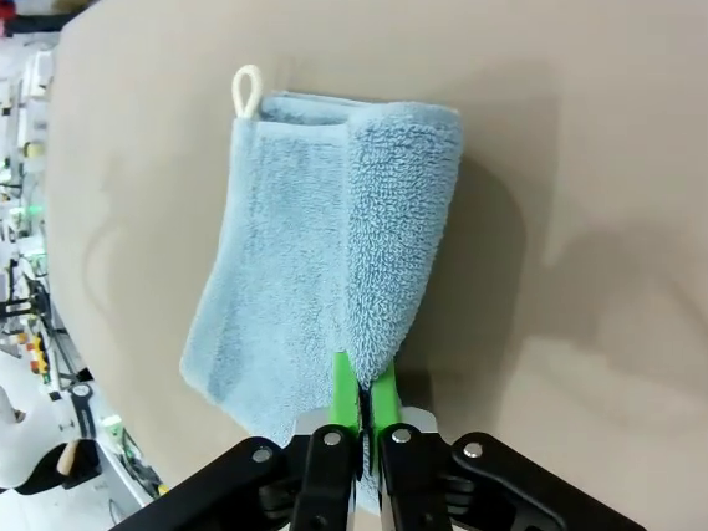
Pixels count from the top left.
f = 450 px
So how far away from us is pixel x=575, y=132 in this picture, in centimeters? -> 15.0 centimeters
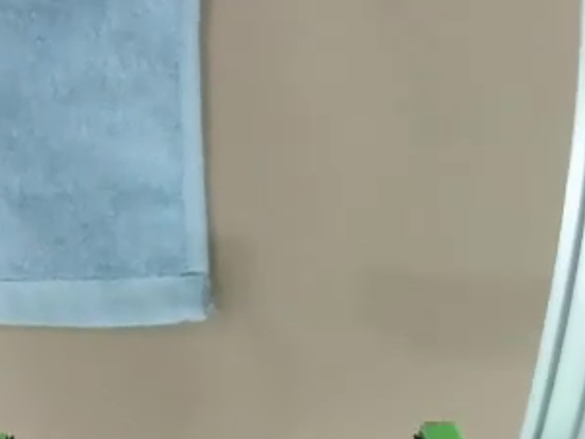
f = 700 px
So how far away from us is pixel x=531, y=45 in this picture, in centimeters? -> 25.4 centimeters
